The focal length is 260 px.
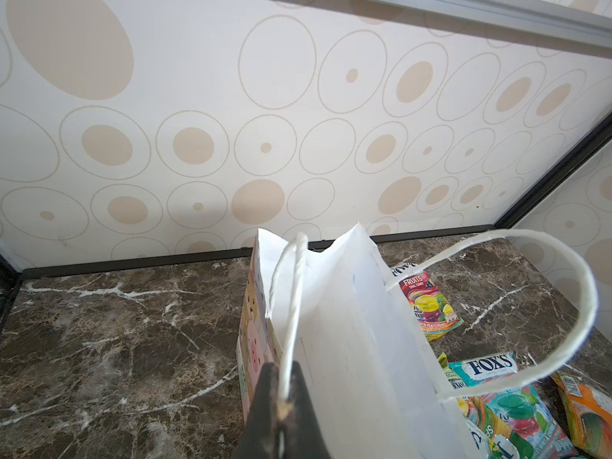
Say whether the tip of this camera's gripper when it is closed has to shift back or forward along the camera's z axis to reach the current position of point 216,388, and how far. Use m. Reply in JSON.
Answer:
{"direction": "forward", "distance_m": 0.264}

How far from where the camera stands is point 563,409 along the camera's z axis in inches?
19.10

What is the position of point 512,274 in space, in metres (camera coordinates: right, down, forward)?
(0.501, 0.103, 0.686)

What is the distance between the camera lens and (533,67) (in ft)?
1.562

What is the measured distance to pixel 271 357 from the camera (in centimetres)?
16.3

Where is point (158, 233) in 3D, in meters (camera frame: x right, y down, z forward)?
(-0.276, 0.008, 0.452)

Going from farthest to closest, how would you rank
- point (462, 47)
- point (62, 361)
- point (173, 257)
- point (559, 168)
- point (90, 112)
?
1. point (559, 168)
2. point (173, 257)
3. point (462, 47)
4. point (62, 361)
5. point (90, 112)

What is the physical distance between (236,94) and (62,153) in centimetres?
24.3

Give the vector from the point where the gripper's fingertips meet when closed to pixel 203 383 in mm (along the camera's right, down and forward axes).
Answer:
(-138, 157, 263)

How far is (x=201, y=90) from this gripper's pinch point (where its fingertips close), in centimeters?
33.8

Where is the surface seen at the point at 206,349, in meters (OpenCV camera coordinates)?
(-0.156, 0.176, 0.386)

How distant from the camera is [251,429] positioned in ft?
0.213

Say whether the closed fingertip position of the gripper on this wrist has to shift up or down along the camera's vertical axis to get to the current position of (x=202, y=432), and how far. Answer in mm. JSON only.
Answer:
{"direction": "down", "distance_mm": 197}

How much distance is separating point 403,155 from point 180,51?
1.378ft

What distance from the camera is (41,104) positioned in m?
0.266

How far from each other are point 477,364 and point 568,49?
0.514 m

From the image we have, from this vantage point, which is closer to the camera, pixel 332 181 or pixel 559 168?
pixel 332 181

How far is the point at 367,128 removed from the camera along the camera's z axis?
0.454 m

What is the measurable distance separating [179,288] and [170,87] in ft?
0.989

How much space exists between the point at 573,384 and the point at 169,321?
0.686 meters

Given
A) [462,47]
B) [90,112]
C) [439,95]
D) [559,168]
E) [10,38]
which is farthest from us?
[559,168]

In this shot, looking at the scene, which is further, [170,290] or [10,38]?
[170,290]

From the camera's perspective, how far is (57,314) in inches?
14.07

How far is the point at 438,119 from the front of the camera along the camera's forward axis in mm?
492

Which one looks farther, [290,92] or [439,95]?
[439,95]

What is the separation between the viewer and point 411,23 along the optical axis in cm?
35.4

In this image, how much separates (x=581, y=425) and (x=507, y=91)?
51.5 centimetres
